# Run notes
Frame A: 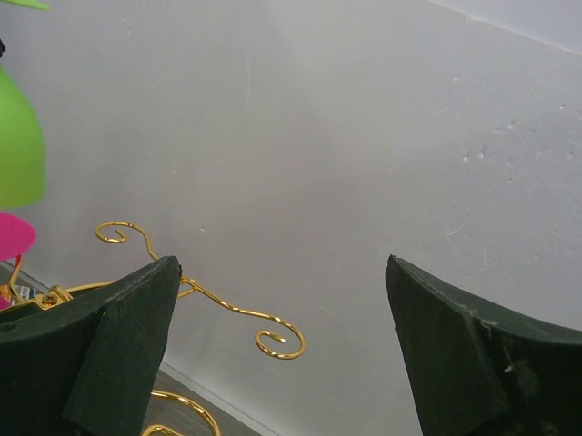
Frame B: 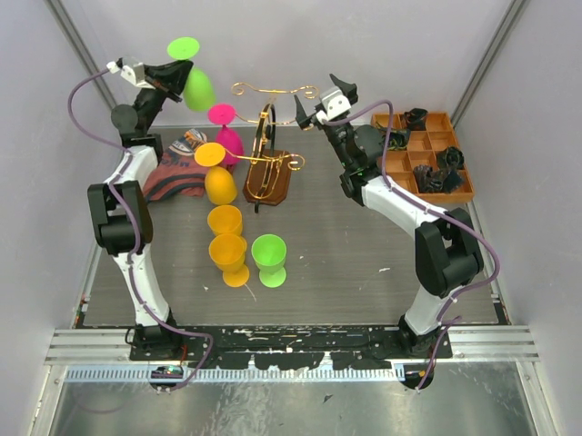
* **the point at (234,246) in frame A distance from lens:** 19.1 in
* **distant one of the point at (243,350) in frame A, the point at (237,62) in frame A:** the point at (243,350) in frame A
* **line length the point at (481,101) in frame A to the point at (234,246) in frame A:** 13.2 in
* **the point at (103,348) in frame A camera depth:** 3.5 in
